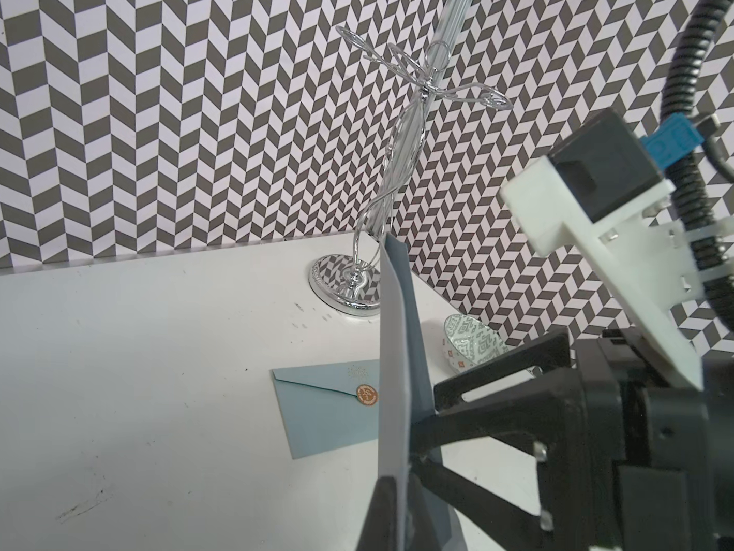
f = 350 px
Can you tell me whether point [321, 423] or point [567, 545] is closer to the camera? Answer: Point [567, 545], it seems.
How far is point [233, 69] from where the picture was taken? Answer: That's 469 mm.
Identify the one closer to the camera: point [143, 38] or point [695, 278]. Answer: Point [695, 278] is nearer.
